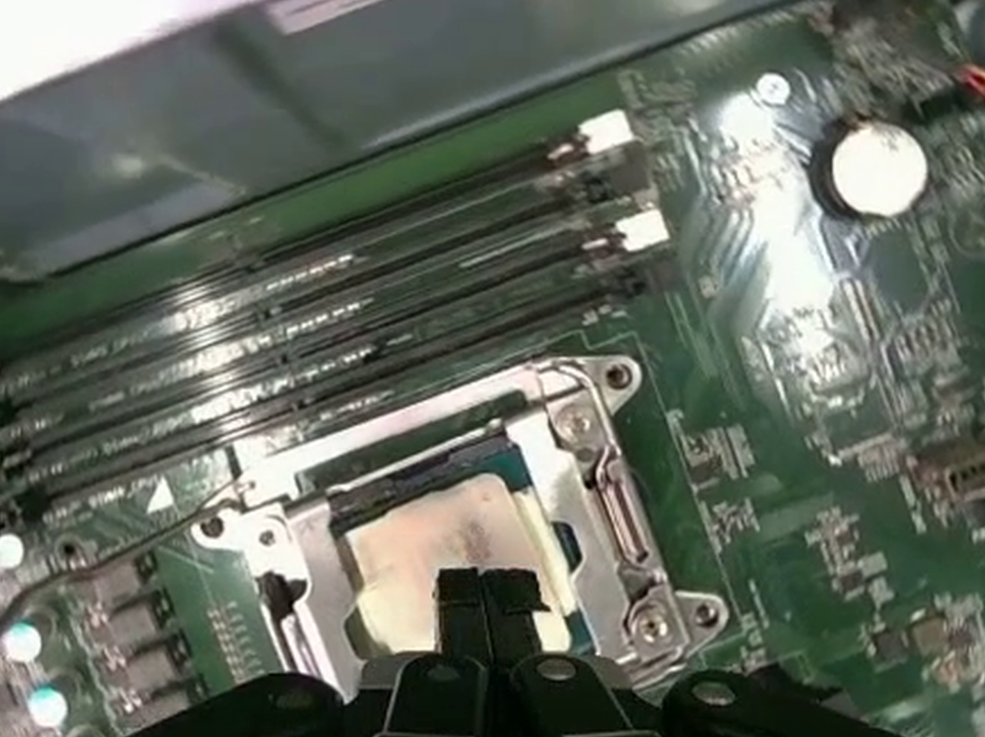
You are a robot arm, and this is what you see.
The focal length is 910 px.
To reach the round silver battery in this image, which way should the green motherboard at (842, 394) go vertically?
up

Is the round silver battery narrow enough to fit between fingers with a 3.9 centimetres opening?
yes

